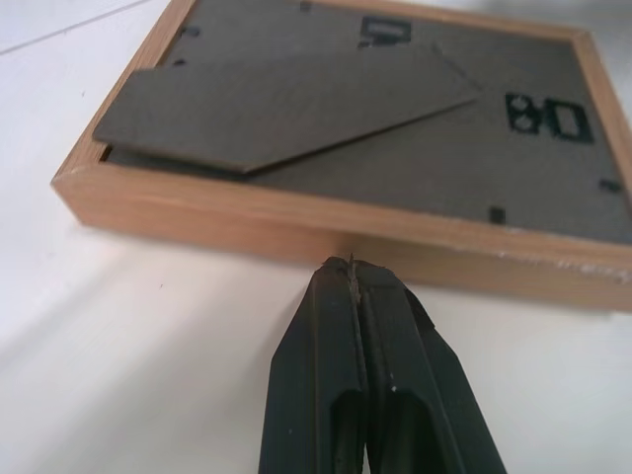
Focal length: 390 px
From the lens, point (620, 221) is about 0.103 meters away.
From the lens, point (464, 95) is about 0.126 meters away.
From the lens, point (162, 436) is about 0.087 meters away.
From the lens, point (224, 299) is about 0.104 meters away.
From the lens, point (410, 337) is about 0.063 meters away.
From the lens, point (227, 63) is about 0.122 meters away.
